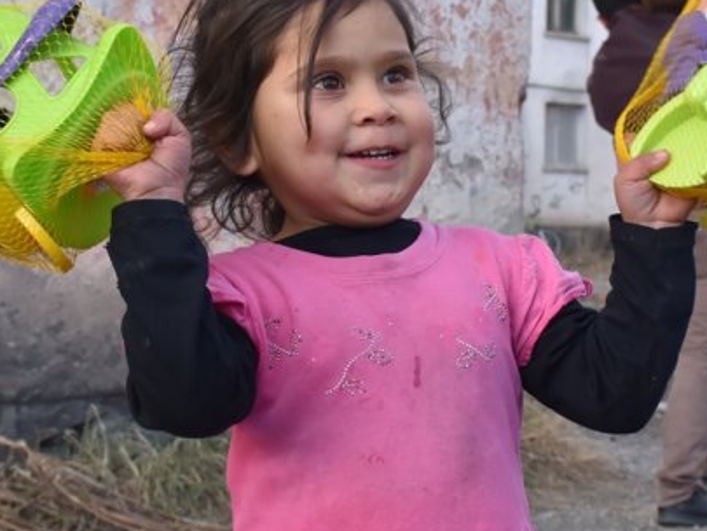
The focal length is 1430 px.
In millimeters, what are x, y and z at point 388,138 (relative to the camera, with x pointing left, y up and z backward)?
(-45, 162, -1831)

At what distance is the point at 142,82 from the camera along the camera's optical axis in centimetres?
173

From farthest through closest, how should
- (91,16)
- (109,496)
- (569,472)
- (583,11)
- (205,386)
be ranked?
(583,11)
(569,472)
(109,496)
(91,16)
(205,386)

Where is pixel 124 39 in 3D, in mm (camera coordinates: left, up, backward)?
(273, 270, -1712)

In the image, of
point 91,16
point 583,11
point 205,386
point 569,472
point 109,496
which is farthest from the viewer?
point 583,11

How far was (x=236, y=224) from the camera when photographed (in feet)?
7.28

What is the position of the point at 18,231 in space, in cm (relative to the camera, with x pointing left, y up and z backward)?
(41, 4, -175)

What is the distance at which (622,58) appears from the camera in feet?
15.0

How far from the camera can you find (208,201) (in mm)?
2123

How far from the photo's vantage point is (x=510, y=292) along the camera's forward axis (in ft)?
6.35

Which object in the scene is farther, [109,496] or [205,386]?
[109,496]

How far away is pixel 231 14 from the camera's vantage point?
195 centimetres

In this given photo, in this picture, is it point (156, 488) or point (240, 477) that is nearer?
point (240, 477)

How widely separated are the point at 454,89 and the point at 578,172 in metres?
21.2

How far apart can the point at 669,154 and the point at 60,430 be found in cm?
338

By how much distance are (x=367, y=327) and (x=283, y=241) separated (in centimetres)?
20

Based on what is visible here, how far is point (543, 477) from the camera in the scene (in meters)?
5.62

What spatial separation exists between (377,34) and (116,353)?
322 centimetres

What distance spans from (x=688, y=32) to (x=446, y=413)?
0.65 m

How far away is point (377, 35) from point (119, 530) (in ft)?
9.32

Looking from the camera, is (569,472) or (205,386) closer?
(205,386)

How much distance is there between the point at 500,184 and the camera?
5.88m

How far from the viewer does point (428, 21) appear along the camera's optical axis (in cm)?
553
